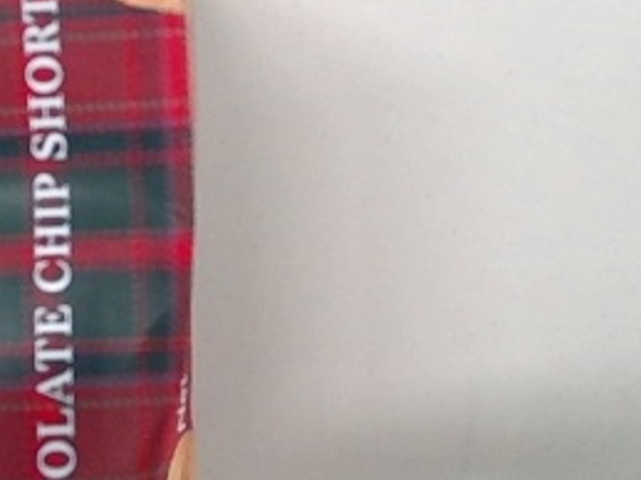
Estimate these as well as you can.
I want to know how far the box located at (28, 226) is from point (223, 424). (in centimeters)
Somewhere around 10.9 cm.
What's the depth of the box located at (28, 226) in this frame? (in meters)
0.106 m.
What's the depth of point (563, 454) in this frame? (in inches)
That's 8.9 in.
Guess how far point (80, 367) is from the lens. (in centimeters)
I'd estimate 10.9 cm.
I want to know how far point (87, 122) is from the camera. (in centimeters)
10.5 cm from the camera.
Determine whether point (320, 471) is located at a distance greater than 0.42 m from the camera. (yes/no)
No.
